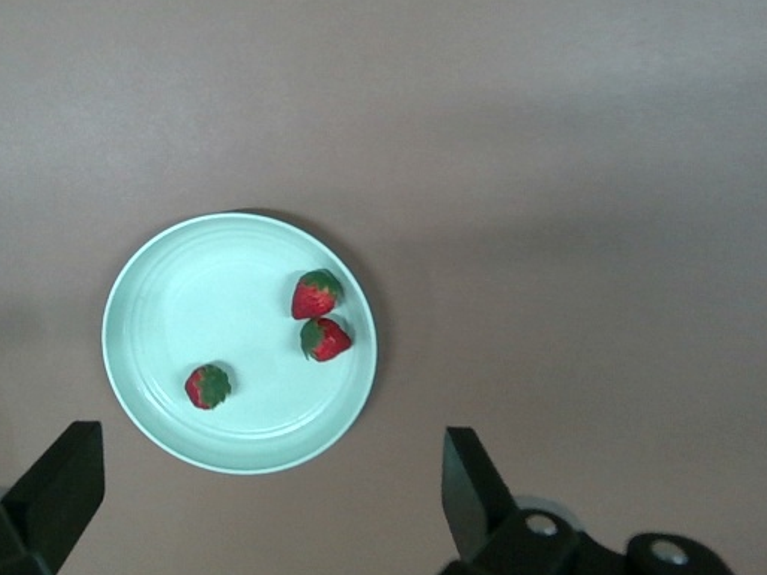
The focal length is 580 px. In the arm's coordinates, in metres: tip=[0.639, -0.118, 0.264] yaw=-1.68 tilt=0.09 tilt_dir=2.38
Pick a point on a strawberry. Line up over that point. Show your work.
Strawberry: pixel (317, 294)
Spot straight below the gripper: (314, 276)
Error right in the picture ~ 0.002 m
Error up in the picture ~ -0.012 m
Picture right, in the arm's axes = (cos(yaw), sin(yaw)) = (cos(-1.68), sin(-1.68)) = (-0.109, -0.994)
Picture up, in the arm's axes = (-sin(yaw), cos(yaw)) = (0.994, -0.109)
Move = error right * picture right + error up * picture up = 0.002 * (-0.109, -0.994) + (-0.012) * (0.994, -0.109) = (-0.012, -0.001) m
New position = tip + move = (0.639, -0.118) + (-0.012, -0.001) = (0.627, -0.119) m
Length of the move = sqrt((-0.012)**2 + (-0.001)**2) = 0.012 m
Lined up to begin with (within 0.02 m)? 0.012 < 0.02, so yes
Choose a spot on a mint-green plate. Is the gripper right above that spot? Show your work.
Mint-green plate: pixel (205, 293)
Spot straight below the gripper: (314, 276)
Error right in the picture ~ -0.082 m
Error up in the picture ~ -0.017 m
Picture right, in the arm's axes = (cos(yaw), sin(yaw)) = (cos(-1.68), sin(-1.68)) = (-0.109, -0.994)
Picture up, in the arm's axes = (-sin(yaw), cos(yaw)) = (0.994, -0.109)
Move = error right * picture right + error up * picture up = -0.082 * (-0.109, -0.994) + (-0.017) * (0.994, -0.109) = (-0.008, 0.083) m
New position = tip + move = (0.639, -0.118) + (-0.008, 0.083) = (0.631, -0.035) m
Length of the move = sqrt((-0.008)**2 + 0.083**2) = 0.083 m
Lined up (within 0.02 m)? 0.083 >= 0.02, so no
